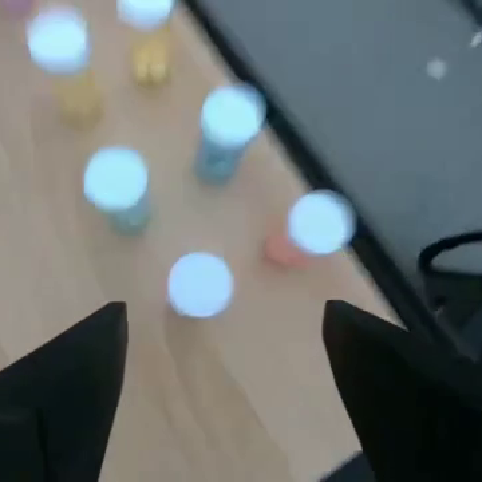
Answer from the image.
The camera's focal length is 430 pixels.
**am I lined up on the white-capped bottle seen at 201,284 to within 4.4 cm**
Yes.

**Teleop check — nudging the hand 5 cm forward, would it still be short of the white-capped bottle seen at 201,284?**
Yes.

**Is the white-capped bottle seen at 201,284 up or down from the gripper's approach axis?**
Down.

